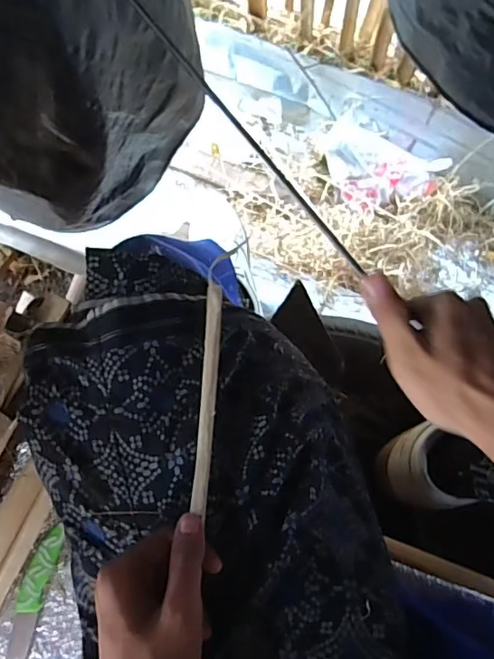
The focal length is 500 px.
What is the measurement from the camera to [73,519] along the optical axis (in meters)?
0.336

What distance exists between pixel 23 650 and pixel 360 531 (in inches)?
13.51

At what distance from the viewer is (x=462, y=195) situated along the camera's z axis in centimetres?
100.9

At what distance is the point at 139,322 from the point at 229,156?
788mm

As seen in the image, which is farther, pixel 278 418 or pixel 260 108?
pixel 260 108

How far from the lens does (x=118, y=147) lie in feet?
2.019

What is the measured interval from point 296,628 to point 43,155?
0.543 metres

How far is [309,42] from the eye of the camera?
1.123 m

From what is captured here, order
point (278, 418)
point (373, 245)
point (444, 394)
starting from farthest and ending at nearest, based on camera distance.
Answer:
point (373, 245)
point (278, 418)
point (444, 394)

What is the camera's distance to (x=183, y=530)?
0.299 m

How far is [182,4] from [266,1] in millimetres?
618

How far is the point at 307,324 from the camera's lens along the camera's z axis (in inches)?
24.31

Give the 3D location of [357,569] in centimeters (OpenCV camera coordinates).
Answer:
(7.3, 15.9, 32.3)

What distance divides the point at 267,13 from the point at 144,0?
744 millimetres

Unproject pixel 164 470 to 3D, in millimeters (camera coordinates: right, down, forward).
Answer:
(-56, 96, 333)

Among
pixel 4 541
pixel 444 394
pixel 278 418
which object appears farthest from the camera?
pixel 4 541

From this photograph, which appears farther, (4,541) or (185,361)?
(4,541)

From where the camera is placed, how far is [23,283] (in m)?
1.100

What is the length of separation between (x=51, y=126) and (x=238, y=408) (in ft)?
1.213

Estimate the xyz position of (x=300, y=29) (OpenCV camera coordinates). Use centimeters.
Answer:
(11.1, -62.0, 110.2)

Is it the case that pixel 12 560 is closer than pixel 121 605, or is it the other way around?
pixel 121 605

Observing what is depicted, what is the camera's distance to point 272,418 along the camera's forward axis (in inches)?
13.92

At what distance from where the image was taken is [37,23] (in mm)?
402
